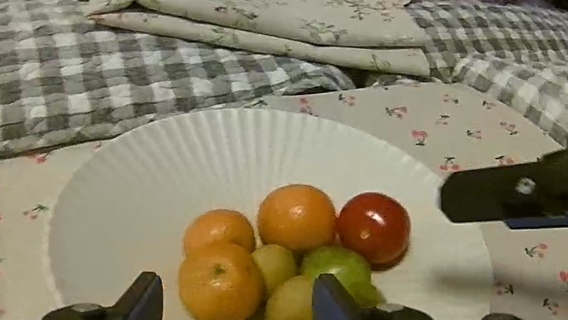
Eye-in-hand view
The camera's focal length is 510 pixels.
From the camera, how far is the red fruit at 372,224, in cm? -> 24.3 centimetres
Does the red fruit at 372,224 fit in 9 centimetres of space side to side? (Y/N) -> Y
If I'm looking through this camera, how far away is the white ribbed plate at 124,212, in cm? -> 26.0 centimetres
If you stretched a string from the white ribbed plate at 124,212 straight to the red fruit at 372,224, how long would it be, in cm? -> 12.6 centimetres
